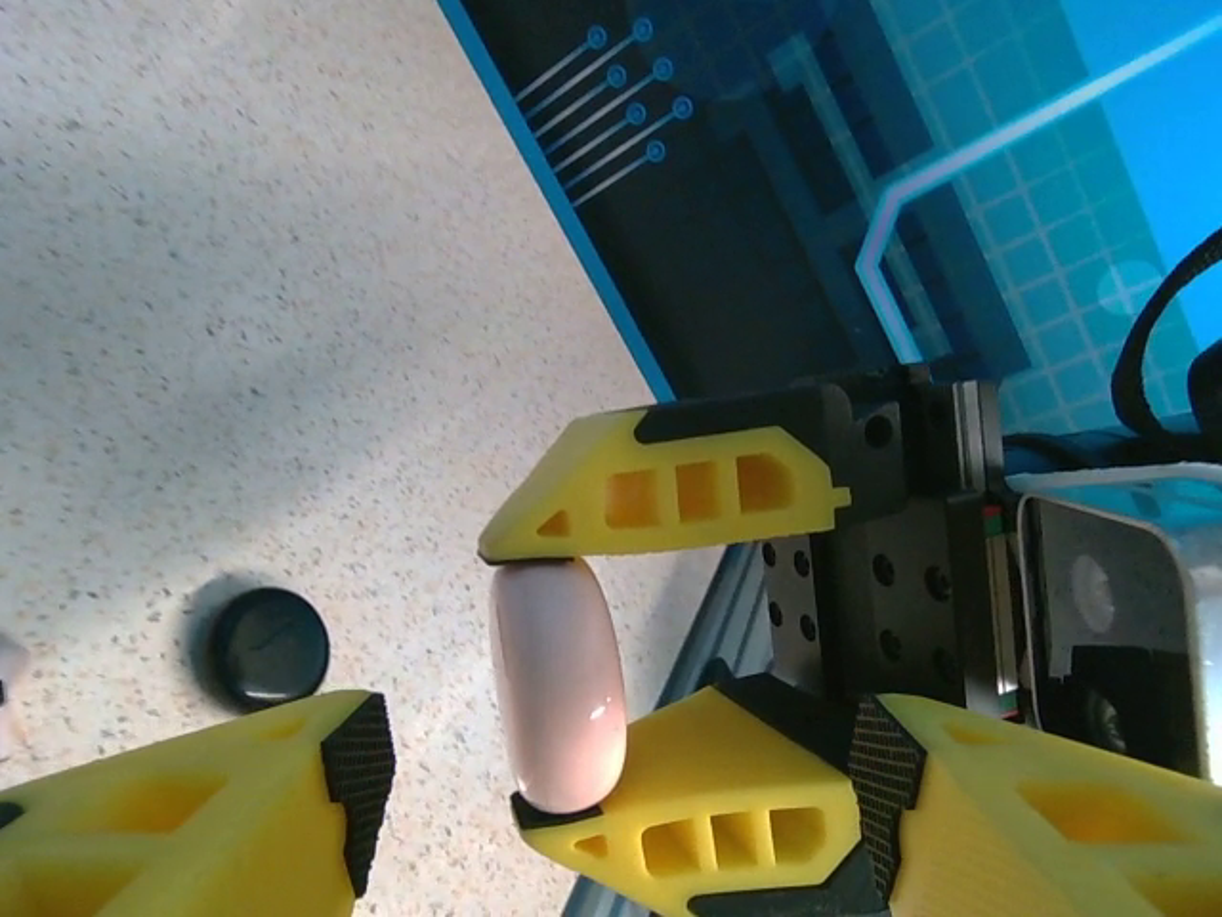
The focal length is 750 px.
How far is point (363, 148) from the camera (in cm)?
46.5
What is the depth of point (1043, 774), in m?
0.068
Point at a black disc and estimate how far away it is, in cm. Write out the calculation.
Location: (268, 646)
Opposite edges: (211, 660), (326, 631)
Size in the image = √((326 - 211)² + (660 - 631)²) = 119 px
Actual size ≈ 4.3 cm
Distance from the camera = focal length × actual size / size in the image = 750 × 4.3 / 119 = 27.1 cm
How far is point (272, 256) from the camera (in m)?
0.369
